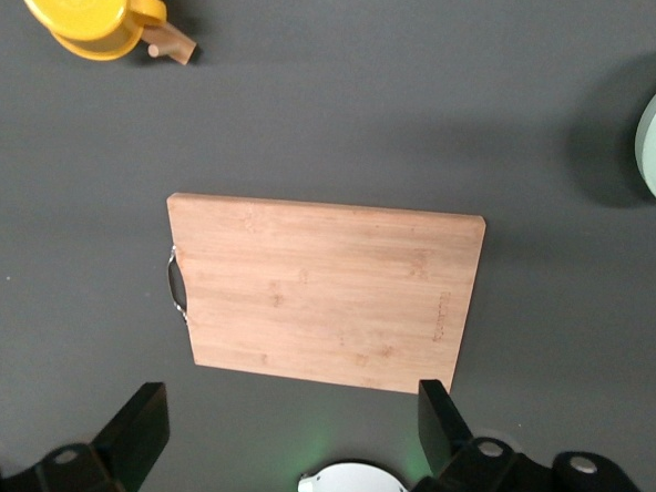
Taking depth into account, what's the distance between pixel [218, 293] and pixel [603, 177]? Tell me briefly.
Somewhere around 41.4 cm.

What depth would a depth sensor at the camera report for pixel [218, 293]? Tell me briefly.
Roughly 50.5 cm from the viewpoint.

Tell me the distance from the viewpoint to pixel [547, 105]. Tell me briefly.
About 37.4 cm from the camera.

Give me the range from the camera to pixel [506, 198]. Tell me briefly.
It's roughly 41.8 cm from the lens.

